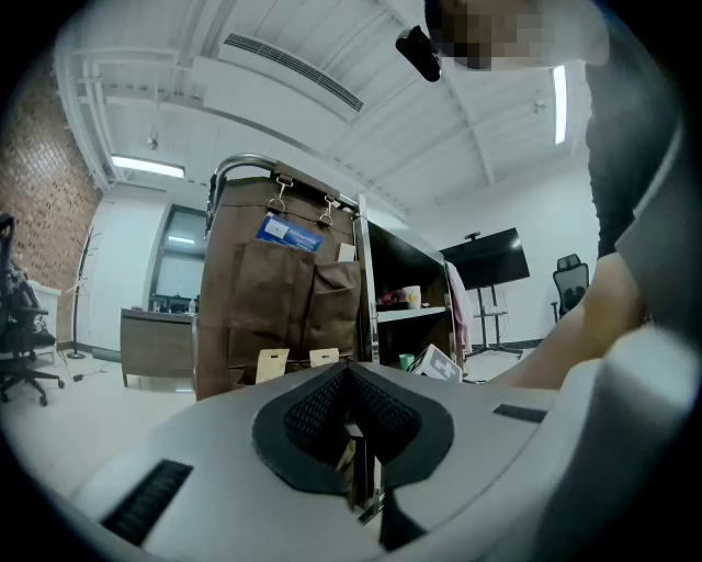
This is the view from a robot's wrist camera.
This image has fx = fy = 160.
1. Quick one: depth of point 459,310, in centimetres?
95.9 cm.
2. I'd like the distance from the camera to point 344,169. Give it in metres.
2.363 m.
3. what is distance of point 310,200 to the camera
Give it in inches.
12.6 in.
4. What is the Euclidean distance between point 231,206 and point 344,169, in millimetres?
2695 mm.
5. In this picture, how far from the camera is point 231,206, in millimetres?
239 mm.
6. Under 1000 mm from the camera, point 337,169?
No.
